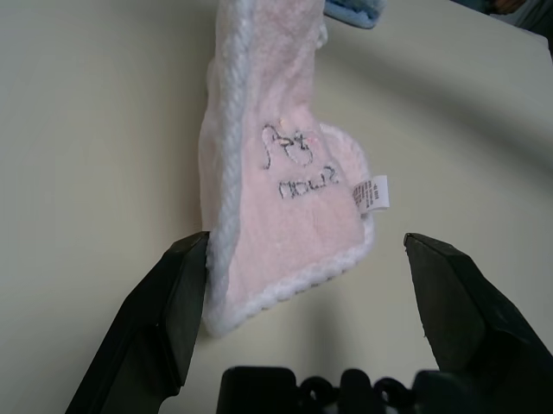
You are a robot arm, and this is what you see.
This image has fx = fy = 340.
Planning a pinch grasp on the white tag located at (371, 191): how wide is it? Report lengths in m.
0.022 m
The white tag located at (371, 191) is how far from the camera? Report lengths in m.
0.215 m
